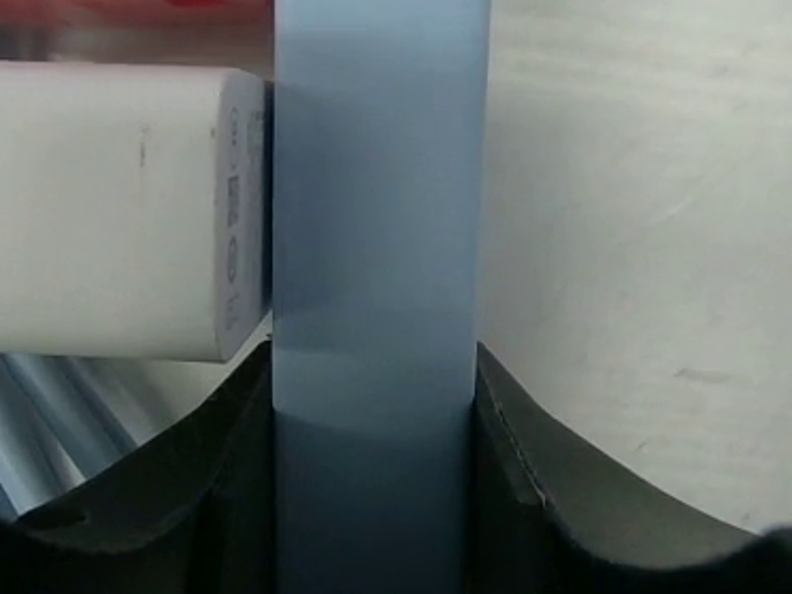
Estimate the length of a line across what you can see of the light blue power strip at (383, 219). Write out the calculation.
Physical size ~ 2.6 cm
Endpoints: (275, 218), (477, 221)
Apparent size = sqrt((477 - 275)**2 + (221 - 218)**2) = 202 px
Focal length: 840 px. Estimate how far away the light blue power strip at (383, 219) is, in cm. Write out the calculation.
Distance = focal length * physical size / apparent size = 840 * 2.6 / 202 = 10.8 cm
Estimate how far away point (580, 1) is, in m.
0.15
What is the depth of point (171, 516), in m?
0.07
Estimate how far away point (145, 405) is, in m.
0.16
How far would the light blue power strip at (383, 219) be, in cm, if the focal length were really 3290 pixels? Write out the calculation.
Distance = focal length * physical size / apparent size = 3290 * 2.6 / 202 = 42.3 cm
